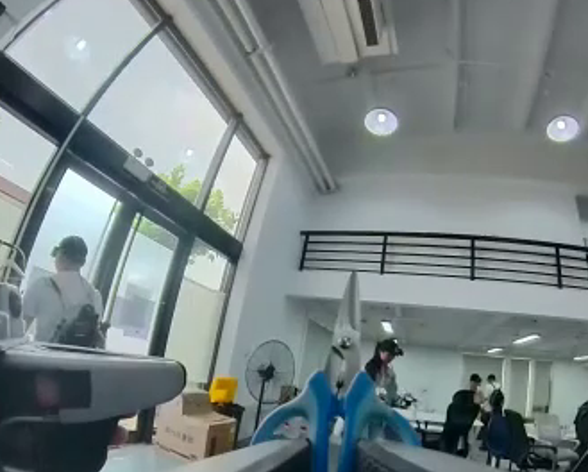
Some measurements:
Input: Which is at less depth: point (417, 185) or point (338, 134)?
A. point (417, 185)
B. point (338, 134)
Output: A. point (417, 185)
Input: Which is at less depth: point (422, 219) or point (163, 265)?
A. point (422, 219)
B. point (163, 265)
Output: B. point (163, 265)
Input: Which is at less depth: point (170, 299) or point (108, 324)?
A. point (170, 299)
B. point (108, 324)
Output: B. point (108, 324)
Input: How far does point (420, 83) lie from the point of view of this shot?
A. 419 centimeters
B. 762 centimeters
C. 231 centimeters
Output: A. 419 centimeters
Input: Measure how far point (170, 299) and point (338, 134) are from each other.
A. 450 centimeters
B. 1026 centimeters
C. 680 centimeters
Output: A. 450 centimeters
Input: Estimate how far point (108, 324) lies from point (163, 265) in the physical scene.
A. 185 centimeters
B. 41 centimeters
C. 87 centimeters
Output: C. 87 centimeters
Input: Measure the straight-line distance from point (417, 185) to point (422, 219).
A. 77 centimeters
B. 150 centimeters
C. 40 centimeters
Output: A. 77 centimeters
